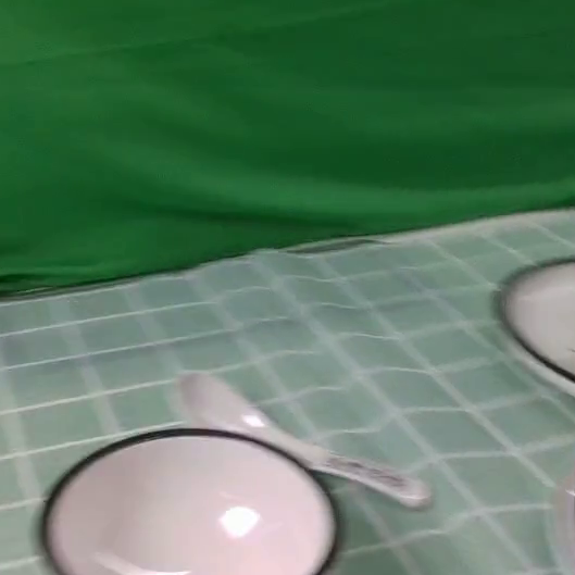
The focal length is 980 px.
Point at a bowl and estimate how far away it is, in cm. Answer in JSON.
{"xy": [188, 502], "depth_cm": 42.0}
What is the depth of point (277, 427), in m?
0.507
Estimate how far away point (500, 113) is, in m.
0.771
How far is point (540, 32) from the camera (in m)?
0.765
